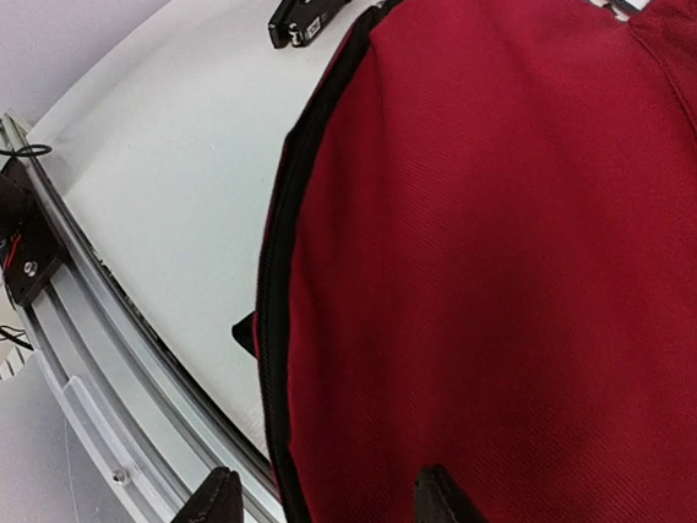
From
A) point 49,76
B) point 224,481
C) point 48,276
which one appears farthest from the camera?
point 49,76

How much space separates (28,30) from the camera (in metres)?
0.352

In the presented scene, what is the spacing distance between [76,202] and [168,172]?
0.107m

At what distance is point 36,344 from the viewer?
27.8 centimetres

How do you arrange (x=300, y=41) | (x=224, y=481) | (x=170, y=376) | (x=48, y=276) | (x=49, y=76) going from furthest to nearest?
(x=49, y=76) > (x=300, y=41) > (x=48, y=276) > (x=170, y=376) > (x=224, y=481)

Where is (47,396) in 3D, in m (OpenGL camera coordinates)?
(-0.235, -0.105, -0.260)

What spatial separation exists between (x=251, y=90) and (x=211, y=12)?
17.4cm

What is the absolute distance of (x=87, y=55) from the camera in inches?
17.16

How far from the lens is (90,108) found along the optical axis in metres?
0.394

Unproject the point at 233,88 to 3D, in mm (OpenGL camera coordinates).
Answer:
(-104, 158, -355)

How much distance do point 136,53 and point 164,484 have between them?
45.7 cm

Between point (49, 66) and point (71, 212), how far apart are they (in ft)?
0.803

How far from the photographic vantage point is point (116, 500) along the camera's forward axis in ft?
0.732

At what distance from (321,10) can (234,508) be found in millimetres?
397

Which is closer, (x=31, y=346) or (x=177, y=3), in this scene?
(x=31, y=346)

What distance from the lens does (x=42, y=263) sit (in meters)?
0.293

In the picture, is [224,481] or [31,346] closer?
[224,481]

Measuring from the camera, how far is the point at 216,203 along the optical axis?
30.7 cm

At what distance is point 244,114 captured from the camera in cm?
33.9

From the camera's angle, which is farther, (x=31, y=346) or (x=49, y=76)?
(x=49, y=76)

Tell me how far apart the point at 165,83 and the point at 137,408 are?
12.37 inches

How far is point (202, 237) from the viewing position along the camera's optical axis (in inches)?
11.73

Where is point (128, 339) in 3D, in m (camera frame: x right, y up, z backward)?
(-0.156, -0.055, -0.268)
